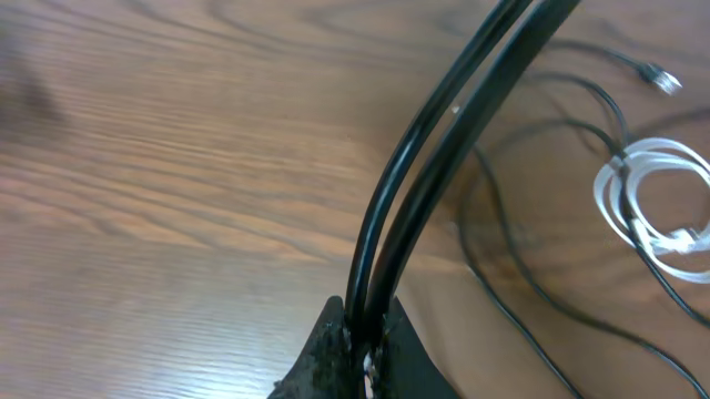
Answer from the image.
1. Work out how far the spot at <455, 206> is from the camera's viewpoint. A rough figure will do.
around 325 millimetres
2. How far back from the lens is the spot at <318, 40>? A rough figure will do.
around 360 millimetres
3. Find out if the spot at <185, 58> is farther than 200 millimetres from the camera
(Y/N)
Y
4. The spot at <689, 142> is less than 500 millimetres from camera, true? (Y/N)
Y
